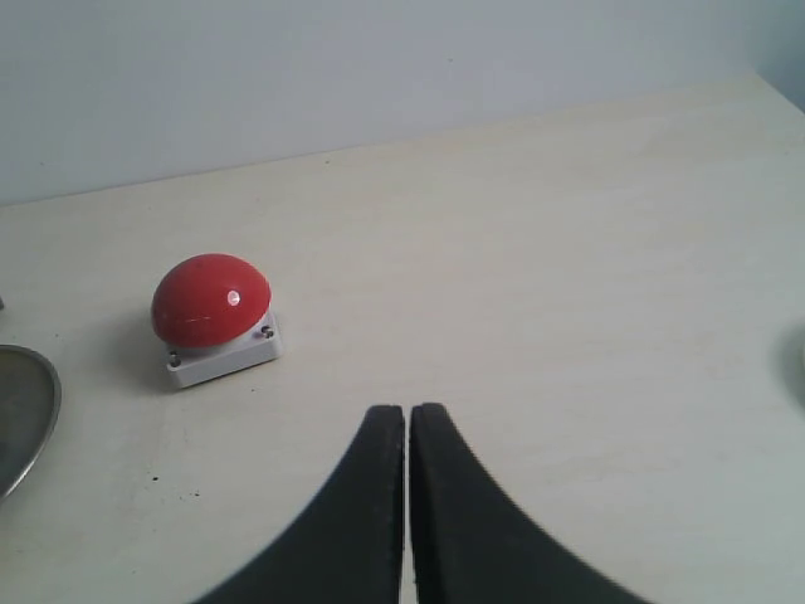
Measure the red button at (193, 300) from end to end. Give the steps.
Physical size ~ 8.3 cm
Opposite edges: (152, 300), (269, 300)
Size in pixels = 269 - 152 = 117 px
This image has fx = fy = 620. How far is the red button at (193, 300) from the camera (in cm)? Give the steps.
Distance from the camera = focal length * physical size / size in pixels = 620 * 8.3 / 117 = 44.0 cm
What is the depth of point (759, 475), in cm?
35.9
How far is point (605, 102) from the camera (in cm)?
69.6
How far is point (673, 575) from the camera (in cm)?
32.6
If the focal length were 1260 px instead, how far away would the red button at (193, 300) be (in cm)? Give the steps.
Distance from the camera = focal length * physical size / size in pixels = 1260 * 8.3 / 117 = 89.4 cm
